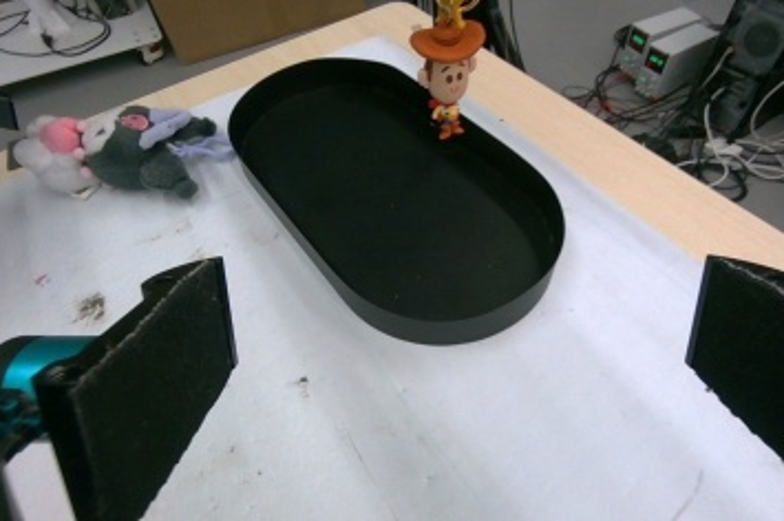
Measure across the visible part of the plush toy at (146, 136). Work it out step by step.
Real span: about 6.2 cm
Edge pixels: (138, 189), (151, 108)
Apparent span = sqrt((151 - 138)^2 + (189 - 108)^2) = 82 px
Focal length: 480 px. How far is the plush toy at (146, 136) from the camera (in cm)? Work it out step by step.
Distance = focal length * real span / apparent span = 480 * 6.2 / 82 = 36.3 cm
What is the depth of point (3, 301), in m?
0.32
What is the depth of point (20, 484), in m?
0.25
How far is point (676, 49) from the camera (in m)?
1.32
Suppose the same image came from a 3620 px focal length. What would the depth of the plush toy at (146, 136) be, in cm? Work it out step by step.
Distance = focal length * real span / apparent span = 3620 * 6.2 / 82 = 273.7 cm
